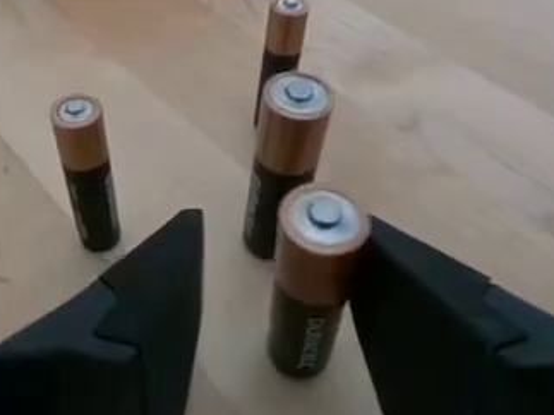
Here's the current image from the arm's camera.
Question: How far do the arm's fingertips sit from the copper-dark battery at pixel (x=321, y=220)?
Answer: approximately 2.4 centimeters

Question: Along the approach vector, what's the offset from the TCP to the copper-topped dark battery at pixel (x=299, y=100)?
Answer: approximately 0.5 centimeters

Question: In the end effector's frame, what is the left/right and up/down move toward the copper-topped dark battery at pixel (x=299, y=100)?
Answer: right: 0.3 centimeters; up: 2.4 centimeters

